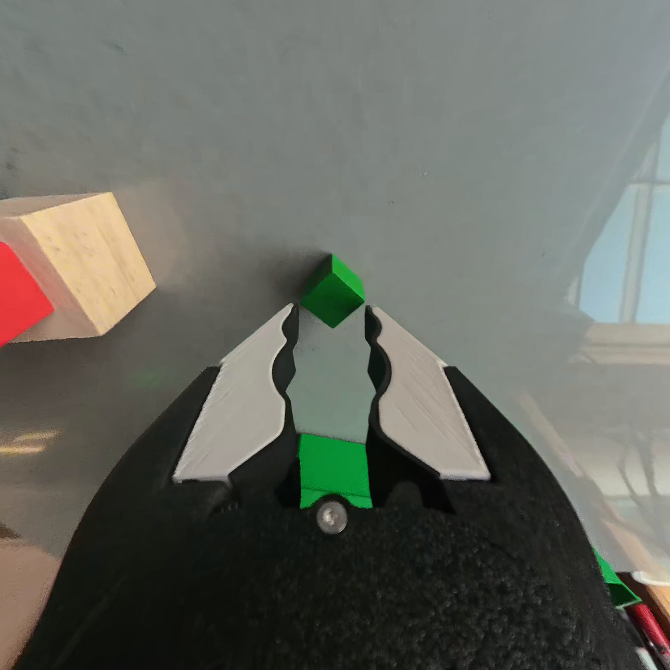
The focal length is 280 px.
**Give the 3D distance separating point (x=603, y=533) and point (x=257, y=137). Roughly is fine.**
I'd say 25 inches.

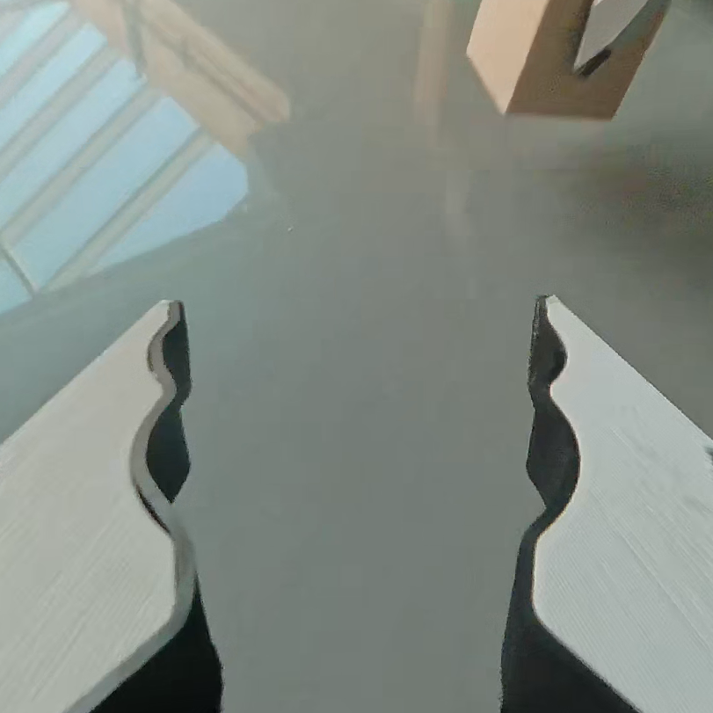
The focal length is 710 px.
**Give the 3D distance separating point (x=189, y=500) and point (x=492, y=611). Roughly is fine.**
I'd say 4 inches.

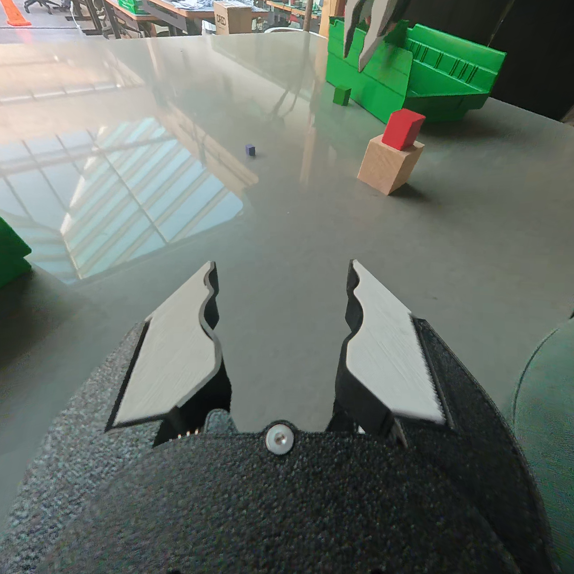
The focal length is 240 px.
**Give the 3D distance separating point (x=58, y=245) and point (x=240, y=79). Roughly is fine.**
I'd say 21 inches.

